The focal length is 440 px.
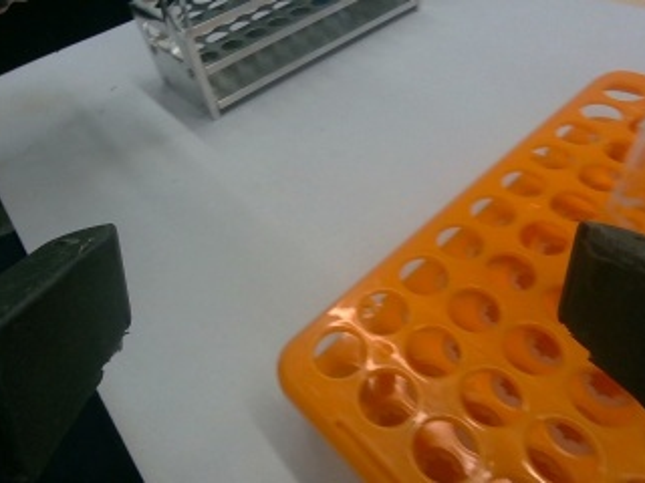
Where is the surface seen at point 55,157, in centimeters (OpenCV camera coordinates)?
(-22.0, -6.9, 35.3)

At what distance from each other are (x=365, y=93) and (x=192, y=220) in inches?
6.76

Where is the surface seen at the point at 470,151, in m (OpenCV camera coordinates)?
(0.096, -0.058, 0.286)

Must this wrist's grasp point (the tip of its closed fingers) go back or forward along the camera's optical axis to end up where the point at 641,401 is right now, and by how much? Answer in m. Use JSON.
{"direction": "back", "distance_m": 0.039}

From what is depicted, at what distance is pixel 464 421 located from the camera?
5.20 inches

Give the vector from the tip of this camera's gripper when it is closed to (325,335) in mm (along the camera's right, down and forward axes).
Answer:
(-5, 27, 44)

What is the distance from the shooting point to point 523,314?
152 millimetres

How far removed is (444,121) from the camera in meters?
0.311

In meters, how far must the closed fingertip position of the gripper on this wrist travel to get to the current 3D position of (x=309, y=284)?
0.123

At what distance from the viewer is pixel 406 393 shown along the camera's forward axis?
0.466ft

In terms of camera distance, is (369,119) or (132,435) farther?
(369,119)

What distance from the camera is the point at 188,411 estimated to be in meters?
0.197

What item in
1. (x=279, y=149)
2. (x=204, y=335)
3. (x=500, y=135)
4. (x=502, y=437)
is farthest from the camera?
(x=279, y=149)

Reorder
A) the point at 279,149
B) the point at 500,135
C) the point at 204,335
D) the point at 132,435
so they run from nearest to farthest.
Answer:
the point at 132,435, the point at 204,335, the point at 500,135, the point at 279,149

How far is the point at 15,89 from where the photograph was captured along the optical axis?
448 mm

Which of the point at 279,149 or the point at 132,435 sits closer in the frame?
the point at 132,435

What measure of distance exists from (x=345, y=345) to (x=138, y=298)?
0.463ft

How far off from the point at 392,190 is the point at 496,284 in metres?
0.121

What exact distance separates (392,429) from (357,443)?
1.1 centimetres

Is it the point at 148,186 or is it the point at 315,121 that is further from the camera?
the point at 315,121

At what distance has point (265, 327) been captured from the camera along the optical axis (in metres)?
0.220

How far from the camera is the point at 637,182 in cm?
11.9

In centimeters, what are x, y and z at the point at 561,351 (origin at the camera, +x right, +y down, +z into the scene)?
(7.7, 3.6, 14.3)

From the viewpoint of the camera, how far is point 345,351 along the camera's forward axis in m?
0.158

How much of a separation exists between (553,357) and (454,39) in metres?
0.326

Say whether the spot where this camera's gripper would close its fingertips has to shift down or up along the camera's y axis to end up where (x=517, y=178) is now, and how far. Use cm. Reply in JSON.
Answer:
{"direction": "up", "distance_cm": 3.5}

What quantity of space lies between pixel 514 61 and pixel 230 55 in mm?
223
